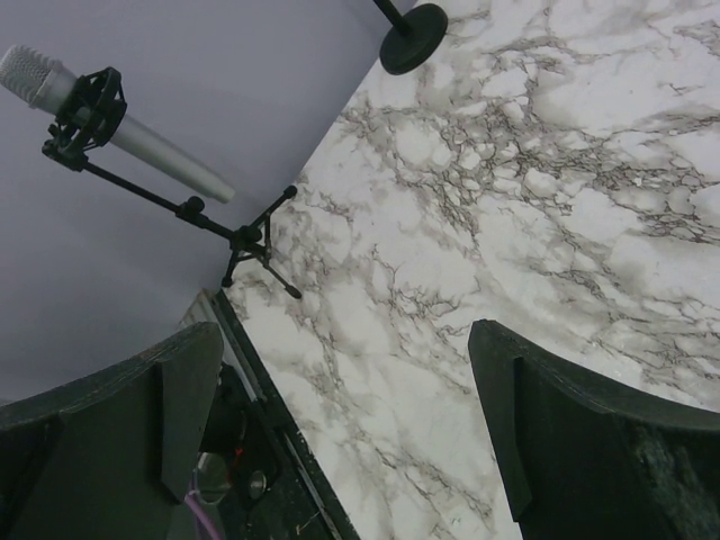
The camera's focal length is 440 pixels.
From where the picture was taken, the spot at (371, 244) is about 53.9 cm away.
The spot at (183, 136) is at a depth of 63.8 cm.
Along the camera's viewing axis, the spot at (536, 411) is 9.4 cm out.
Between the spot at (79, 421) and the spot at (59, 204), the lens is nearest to the spot at (79, 421).
